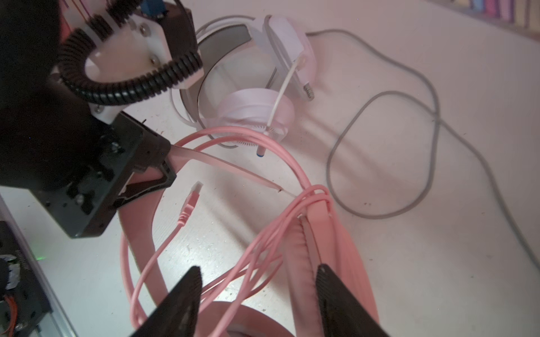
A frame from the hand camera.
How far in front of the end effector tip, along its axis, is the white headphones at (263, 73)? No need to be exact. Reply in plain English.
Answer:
The fingertips would draw even with the white headphones at (263, 73) after a forward move of 11 inches.
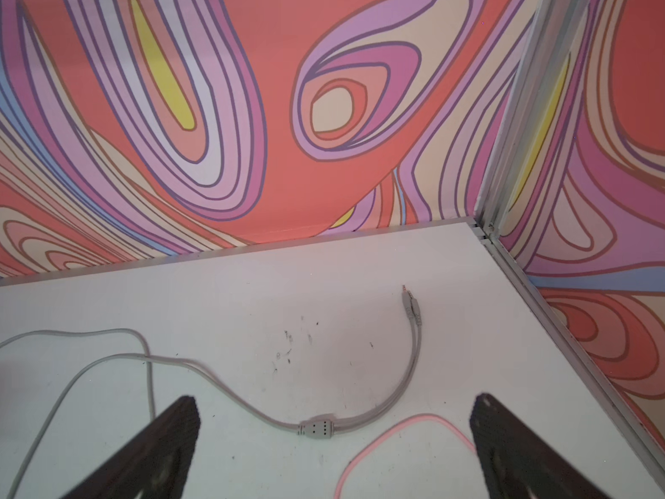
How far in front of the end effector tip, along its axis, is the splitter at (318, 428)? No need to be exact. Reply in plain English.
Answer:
The fingertips would draw even with the splitter at (318, 428) after a forward move of 4 inches.
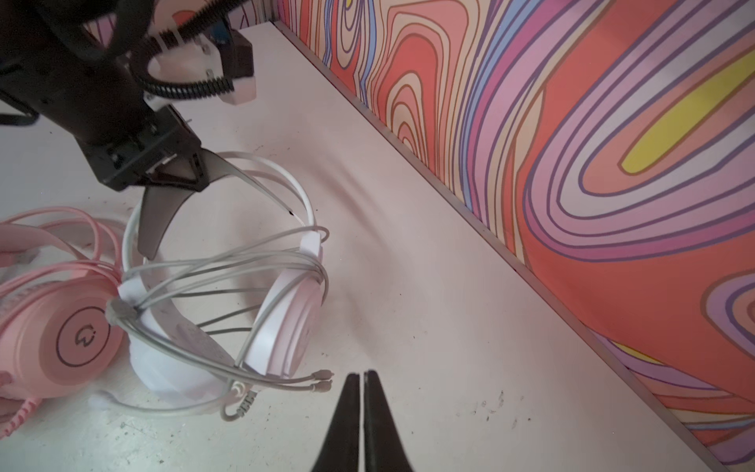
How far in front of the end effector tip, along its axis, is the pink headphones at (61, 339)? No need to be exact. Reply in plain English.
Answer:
The fingertips would draw even with the pink headphones at (61, 339) after a forward move of 5 inches.
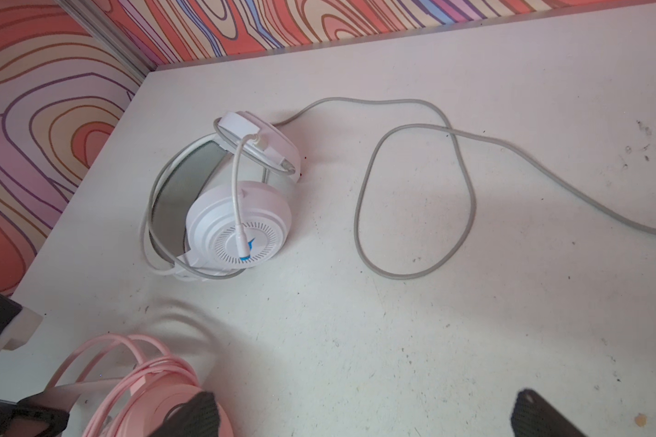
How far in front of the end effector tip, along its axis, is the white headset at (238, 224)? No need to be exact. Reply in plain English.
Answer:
The fingertips would draw even with the white headset at (238, 224) after a forward move of 7 inches.
